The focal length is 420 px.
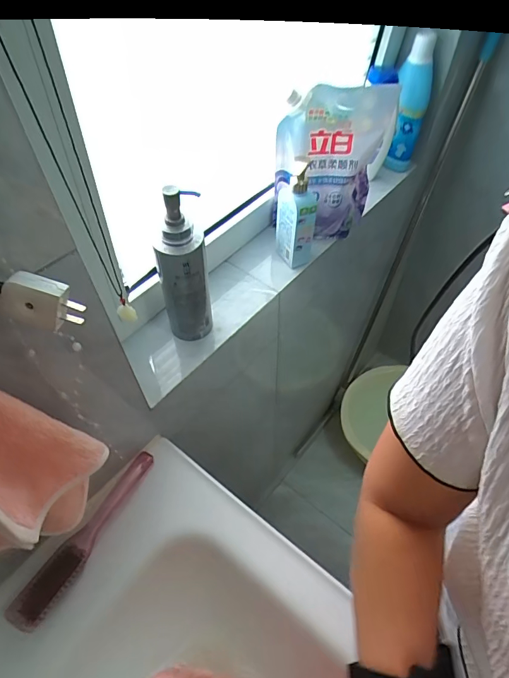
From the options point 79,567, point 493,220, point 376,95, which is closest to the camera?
point 79,567

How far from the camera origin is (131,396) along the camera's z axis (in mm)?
532

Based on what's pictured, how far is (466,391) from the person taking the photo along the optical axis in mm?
261

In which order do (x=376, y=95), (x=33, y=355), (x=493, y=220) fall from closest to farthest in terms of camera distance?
(x=33, y=355) → (x=376, y=95) → (x=493, y=220)

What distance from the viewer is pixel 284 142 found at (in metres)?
0.709

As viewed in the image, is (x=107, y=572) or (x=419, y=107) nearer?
(x=107, y=572)

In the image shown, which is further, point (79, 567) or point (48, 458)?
point (79, 567)

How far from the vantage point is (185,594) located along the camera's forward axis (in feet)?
1.831

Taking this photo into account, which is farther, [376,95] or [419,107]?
[419,107]

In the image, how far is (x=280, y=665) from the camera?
0.544 m

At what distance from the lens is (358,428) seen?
4.992ft

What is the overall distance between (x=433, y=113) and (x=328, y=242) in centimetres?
40.5

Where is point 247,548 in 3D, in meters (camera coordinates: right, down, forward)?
(-0.009, 0.276, 0.550)

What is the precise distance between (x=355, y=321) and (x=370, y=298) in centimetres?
7.8

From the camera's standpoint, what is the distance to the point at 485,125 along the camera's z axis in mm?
1034

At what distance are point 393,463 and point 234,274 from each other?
1.654ft

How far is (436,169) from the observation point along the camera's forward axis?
3.423 ft

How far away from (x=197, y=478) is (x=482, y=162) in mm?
1081

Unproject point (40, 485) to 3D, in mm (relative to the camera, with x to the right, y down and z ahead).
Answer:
(-190, 131, 372)

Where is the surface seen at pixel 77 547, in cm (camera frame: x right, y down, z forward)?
(-22.1, 26.0, 52.2)

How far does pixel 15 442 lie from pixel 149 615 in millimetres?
356

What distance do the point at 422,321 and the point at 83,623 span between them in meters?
0.528

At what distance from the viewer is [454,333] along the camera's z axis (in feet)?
0.886
